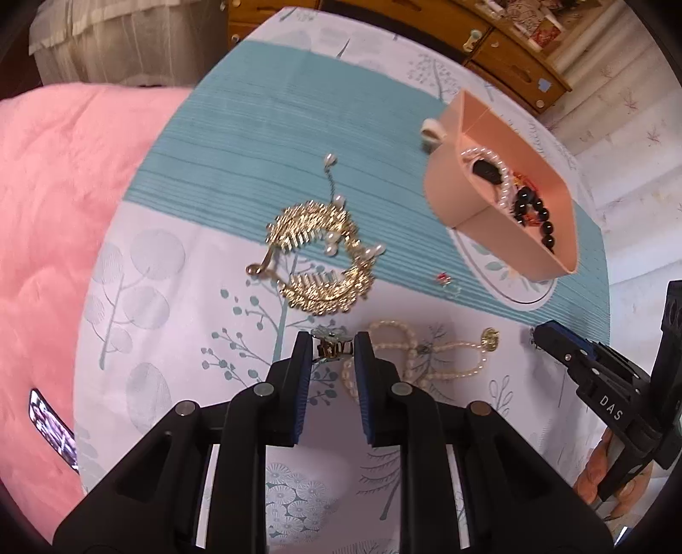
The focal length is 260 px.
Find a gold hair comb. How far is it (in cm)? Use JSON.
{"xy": [316, 293], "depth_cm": 15.8}
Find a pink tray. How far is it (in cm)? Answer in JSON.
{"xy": [463, 199], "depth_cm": 16.4}
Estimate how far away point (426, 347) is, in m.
0.167
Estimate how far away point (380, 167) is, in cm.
19.4
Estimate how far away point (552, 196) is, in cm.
22.7
